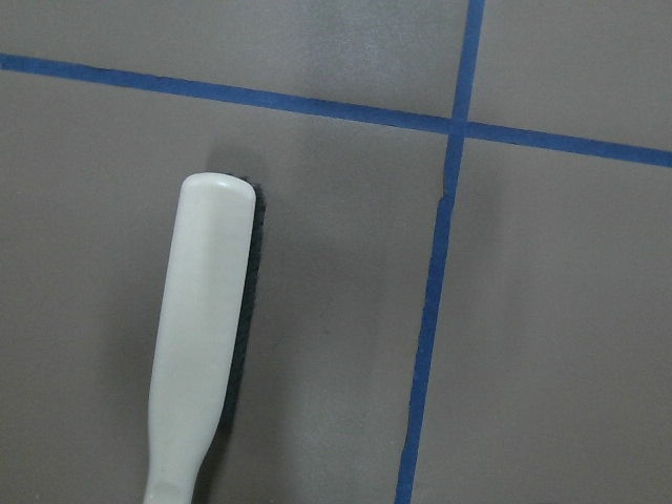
Measured from the camera, the spot at pixel (30, 62) is 0.303 m away.
The spot at pixel (438, 433) appears at a camera distance of 0.306 m.
Looking through the camera, the spot at pixel (389, 45) is about 0.306 m away.
The spot at pixel (471, 317) lies at roughly 0.307 m from the camera.
The range from the camera to the spot at pixel (384, 403) is 0.306 m.
The scene depth at the spot at pixel (358, 106) is 0.306 m.
